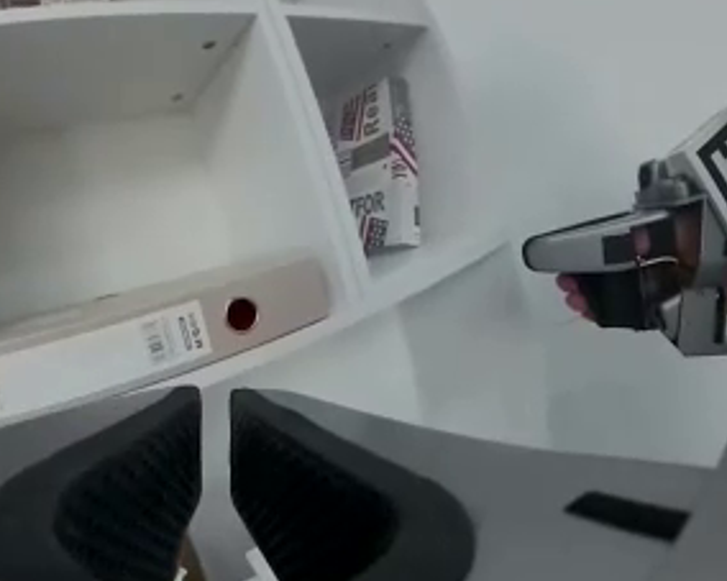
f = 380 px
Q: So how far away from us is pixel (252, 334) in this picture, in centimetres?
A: Approximately 30.3 cm.
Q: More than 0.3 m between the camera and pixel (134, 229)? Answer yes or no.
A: Yes
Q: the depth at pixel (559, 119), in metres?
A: Its depth is about 0.483 m.
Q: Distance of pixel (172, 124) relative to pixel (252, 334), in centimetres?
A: Just about 36.2 cm.
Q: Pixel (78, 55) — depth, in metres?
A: 0.243 m or so.
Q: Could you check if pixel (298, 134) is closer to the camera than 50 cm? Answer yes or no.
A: Yes
